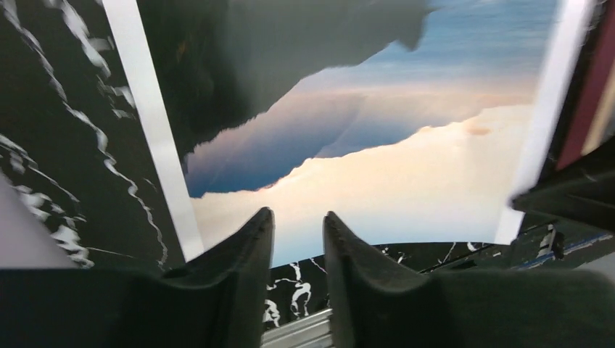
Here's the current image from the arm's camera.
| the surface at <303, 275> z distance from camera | 31.1 cm |
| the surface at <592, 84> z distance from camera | 29.2 cm |
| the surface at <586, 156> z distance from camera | 24.4 cm |
